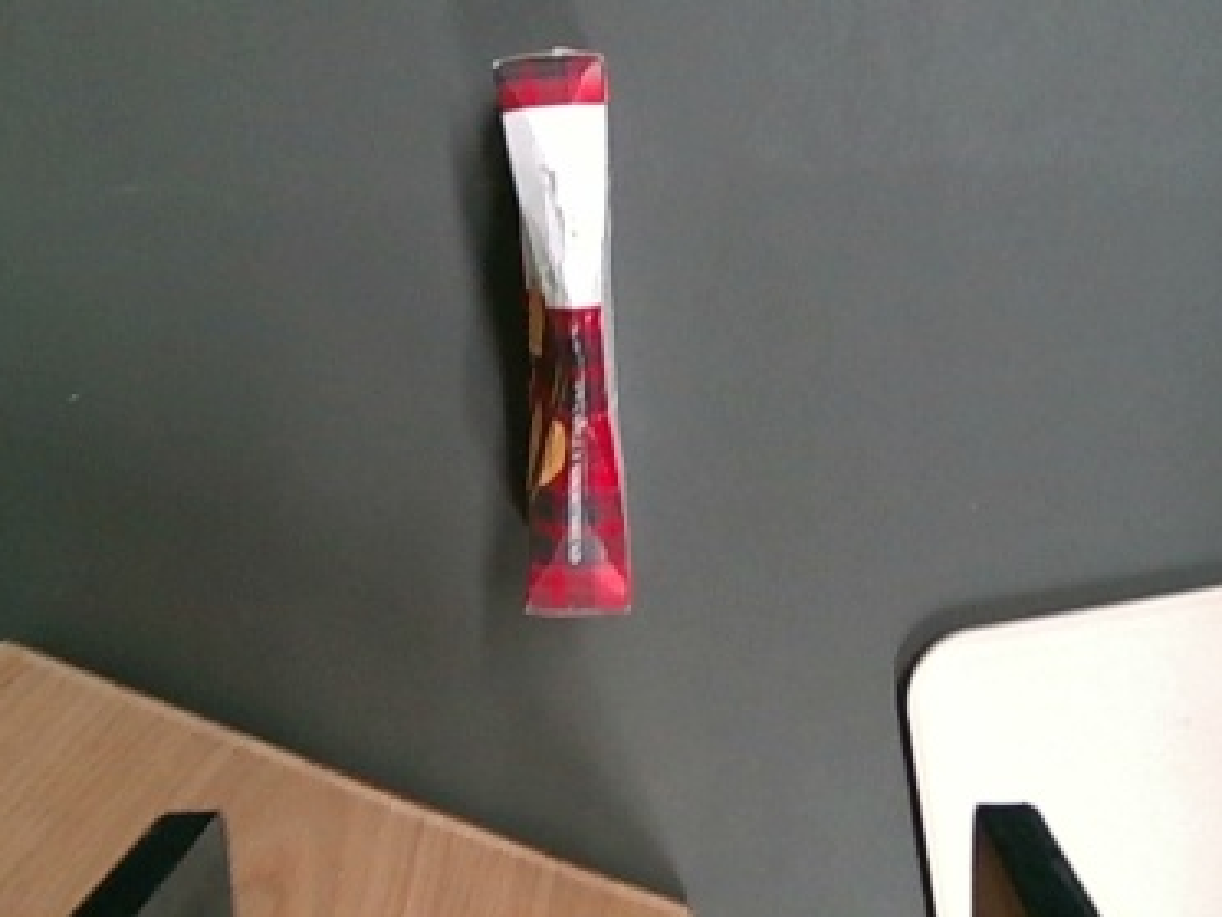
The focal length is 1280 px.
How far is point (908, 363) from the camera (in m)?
0.584
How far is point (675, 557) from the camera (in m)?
0.595
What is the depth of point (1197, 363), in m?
0.589
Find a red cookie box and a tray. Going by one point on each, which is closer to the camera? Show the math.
Red cookie box: at (566, 369), depth ≈ 47.2 cm
Tray: at (1203, 826), depth ≈ 62.2 cm
Comparison: 47.2 < 62.2
Closer to the camera: red cookie box
